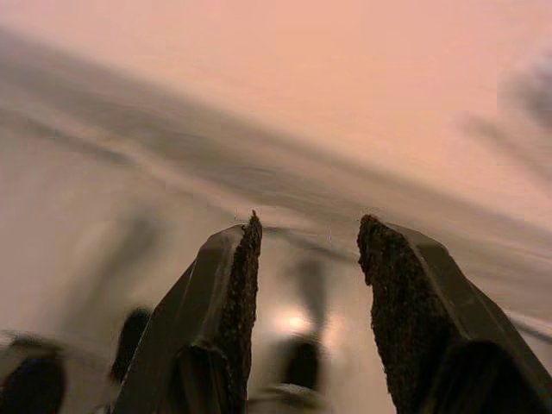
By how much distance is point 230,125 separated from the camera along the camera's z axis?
245 millimetres

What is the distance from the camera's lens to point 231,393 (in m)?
0.068

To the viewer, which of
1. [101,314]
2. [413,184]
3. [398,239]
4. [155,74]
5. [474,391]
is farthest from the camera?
[101,314]

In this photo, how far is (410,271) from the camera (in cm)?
7.4

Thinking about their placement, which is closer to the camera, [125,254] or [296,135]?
[296,135]

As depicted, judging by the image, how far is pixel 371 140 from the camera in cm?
20.3

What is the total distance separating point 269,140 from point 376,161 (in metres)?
0.071

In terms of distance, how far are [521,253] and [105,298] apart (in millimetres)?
758

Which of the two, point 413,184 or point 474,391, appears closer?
point 474,391

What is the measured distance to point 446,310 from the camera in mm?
62

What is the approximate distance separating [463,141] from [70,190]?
35.39 inches

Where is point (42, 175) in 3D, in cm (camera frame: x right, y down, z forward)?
(-57.9, -7.0, 86.4)

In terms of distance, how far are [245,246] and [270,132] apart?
15.5cm

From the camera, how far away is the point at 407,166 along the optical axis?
0.200m

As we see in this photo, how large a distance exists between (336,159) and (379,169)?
0.027 meters

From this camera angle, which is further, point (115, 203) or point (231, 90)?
point (115, 203)

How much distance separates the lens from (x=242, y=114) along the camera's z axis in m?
0.231

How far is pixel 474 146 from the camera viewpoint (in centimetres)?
19.2

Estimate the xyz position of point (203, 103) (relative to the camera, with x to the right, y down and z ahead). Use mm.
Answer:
(-50, -69, 241)

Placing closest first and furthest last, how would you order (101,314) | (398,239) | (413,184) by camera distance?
(398,239) < (413,184) < (101,314)

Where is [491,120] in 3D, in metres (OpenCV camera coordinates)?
(0.119, -0.046, 0.193)

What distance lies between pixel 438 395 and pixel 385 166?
15.7cm

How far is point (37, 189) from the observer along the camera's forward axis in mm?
859
